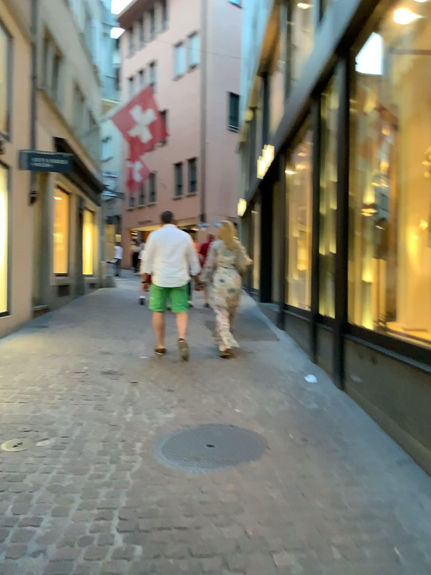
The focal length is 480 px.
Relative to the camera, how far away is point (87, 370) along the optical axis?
4.69 m

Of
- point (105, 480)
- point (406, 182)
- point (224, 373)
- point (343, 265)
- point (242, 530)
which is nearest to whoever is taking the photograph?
point (242, 530)

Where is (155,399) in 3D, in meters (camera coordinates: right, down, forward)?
(-0.49, 0.97, 3.91)

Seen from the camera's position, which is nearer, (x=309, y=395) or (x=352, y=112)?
(x=309, y=395)

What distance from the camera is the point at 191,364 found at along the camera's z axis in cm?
495

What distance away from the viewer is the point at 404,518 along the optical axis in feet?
7.15

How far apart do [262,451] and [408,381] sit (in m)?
0.97

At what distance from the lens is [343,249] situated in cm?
425

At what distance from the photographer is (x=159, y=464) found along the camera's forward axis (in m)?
2.78

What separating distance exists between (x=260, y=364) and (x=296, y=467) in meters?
2.18

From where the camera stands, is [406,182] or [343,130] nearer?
[406,182]

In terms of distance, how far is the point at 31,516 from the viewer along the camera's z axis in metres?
2.28

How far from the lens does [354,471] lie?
2.62 meters

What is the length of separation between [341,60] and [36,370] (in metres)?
4.08

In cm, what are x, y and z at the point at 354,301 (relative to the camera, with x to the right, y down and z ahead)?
(123, 17, 419)

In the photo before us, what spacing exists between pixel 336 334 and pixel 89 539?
2795 millimetres

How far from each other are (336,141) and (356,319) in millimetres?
1617

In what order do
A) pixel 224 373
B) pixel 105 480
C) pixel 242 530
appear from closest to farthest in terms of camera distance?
pixel 242 530, pixel 105 480, pixel 224 373

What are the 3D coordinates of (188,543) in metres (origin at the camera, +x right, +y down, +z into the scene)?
(-0.11, 1.12, 2.04)

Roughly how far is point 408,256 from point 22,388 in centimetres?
360

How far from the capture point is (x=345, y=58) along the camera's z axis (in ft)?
14.0

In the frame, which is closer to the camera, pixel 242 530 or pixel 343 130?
pixel 242 530

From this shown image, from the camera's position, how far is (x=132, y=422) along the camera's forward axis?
344cm
